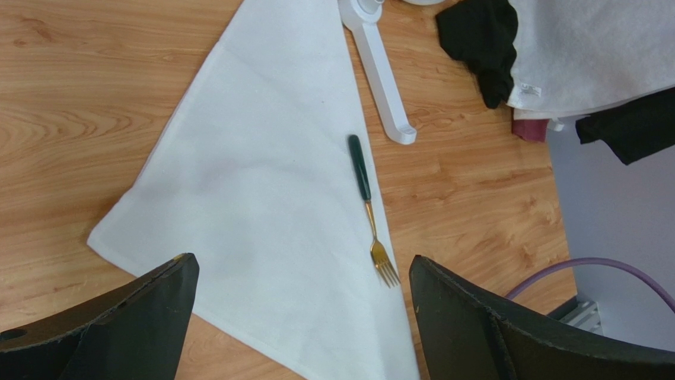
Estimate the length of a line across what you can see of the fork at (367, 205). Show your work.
Actual span ≈ 19.6 cm
Endpoints: (348, 138), (391, 287)
Apparent span = √((391 − 348)² + (287 − 138)²) = 155 px
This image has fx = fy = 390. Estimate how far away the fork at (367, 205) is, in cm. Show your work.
Distance = focal length × actual span ÷ apparent span = 390 × 19.6 ÷ 155 = 49.3 cm
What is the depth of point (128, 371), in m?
0.09
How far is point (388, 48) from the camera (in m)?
0.54
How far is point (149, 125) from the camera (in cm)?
35.4
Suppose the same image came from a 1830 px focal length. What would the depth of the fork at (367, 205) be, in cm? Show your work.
Distance = focal length × actual span ÷ apparent span = 1830 × 19.6 ÷ 155 = 231.4 cm
